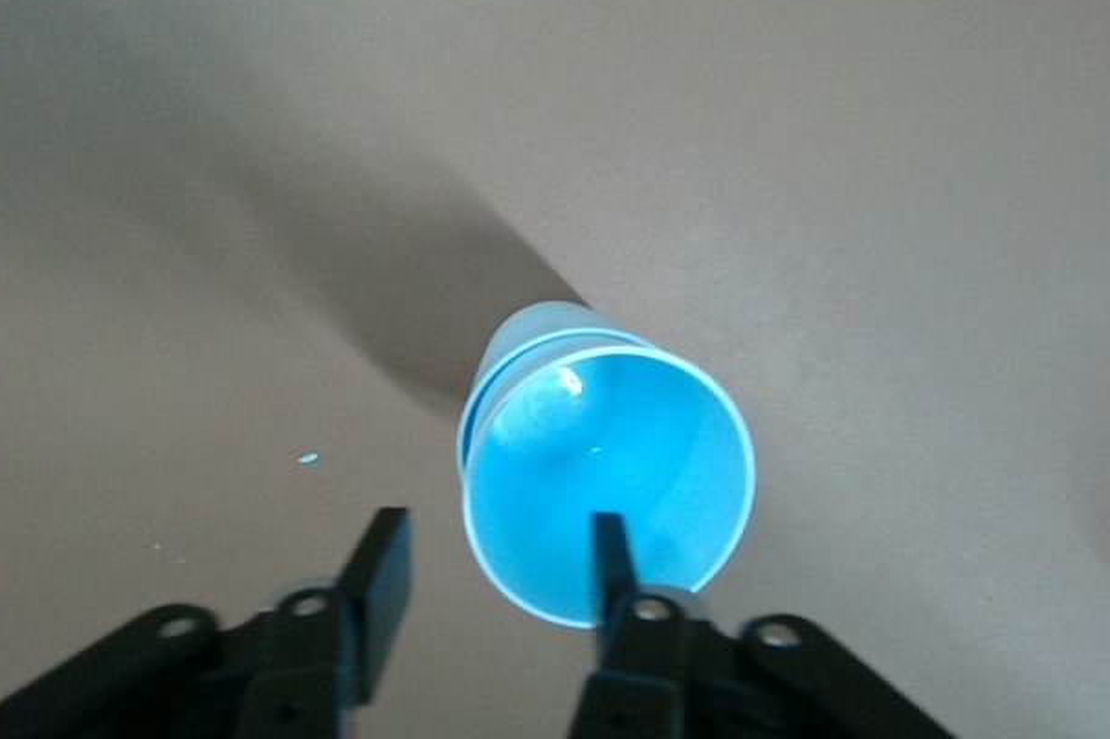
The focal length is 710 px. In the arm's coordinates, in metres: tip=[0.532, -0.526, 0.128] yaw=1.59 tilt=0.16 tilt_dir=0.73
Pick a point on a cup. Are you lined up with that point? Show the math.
Cup: pixel (584, 419)
Where the gripper would land: (494, 522)
Offset right in the picture ≈ 0.039 m
Offset up in the picture ≈ -0.009 m (measured parallel to the ground, though from here the point appears above the landing spot)
Picture right, in the arm's axes = (cos(yaw), sin(yaw)) = (cos(1.59), sin(1.59)) = (-0.019, 1.000)
Picture up, in the arm's axes = (-sin(yaw), cos(yaw)) = (-1.000, -0.019)
Move = offset right × picture right + offset up × picture up = 0.039 × (-0.019, 1.000) + (-0.009) × (-1.000, -0.019) = (0.008, 0.039) m
Target = tip + move = (0.532, -0.526) + (0.008, 0.039) = (0.540, -0.487) m
Length of the move = √(0.008² + 0.039²) = 0.040 m
Lined up (within 0.02 m)? 0.040 ≥ 0.02, so no
